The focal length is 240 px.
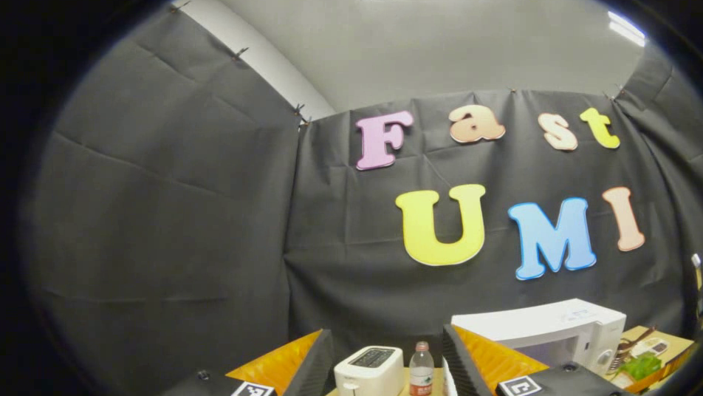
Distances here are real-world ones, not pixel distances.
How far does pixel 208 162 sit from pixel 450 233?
922 millimetres

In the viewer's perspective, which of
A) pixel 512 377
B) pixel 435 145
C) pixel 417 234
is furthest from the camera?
pixel 435 145

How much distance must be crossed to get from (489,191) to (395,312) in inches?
24.63

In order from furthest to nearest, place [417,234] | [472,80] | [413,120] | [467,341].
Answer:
[472,80] → [413,120] → [417,234] → [467,341]

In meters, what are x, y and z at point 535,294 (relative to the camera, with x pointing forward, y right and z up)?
(0.562, 0.623, -0.362)

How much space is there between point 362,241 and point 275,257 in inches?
14.25

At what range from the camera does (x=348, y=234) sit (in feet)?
3.066

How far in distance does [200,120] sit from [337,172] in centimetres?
67.2

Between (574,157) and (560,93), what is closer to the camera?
(574,157)

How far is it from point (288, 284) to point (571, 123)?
1.624 m

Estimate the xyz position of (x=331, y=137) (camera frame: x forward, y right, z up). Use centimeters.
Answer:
(124.8, -11.6, 37.2)

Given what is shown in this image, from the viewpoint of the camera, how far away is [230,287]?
2.192 feet

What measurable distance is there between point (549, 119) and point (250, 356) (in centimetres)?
173.0

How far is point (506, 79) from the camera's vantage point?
74.03 inches

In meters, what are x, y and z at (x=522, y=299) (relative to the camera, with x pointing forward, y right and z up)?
(0.575, 0.576, -0.382)

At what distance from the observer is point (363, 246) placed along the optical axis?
88.3 cm

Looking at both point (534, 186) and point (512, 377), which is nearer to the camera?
point (512, 377)

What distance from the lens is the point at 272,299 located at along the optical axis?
80.1cm

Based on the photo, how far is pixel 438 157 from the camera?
952mm

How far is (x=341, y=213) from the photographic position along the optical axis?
3.266 feet

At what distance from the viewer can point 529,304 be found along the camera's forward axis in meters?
0.554

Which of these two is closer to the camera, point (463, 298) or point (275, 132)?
point (463, 298)

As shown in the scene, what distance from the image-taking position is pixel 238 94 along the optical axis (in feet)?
2.962
